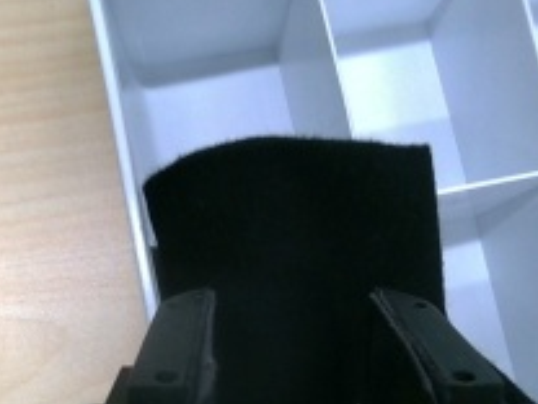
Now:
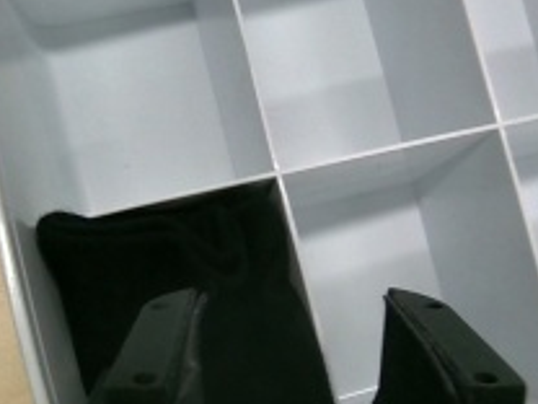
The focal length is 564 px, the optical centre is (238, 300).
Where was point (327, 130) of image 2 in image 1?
hidden
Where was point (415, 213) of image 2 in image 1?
[478, 248]
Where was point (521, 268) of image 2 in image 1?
out of view
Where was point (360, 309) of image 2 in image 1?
hidden
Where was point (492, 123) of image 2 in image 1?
out of view
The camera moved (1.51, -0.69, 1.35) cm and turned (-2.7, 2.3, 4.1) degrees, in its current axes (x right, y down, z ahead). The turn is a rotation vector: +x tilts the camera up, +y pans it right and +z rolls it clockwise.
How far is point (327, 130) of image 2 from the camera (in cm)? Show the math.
Same point in image 1: hidden, so can't triangulate
Depth by eye ≈ 19.8 cm
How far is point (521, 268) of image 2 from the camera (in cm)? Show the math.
Same point in image 1: out of view, so can't triangulate
Depth by eye ≈ 15.0 cm
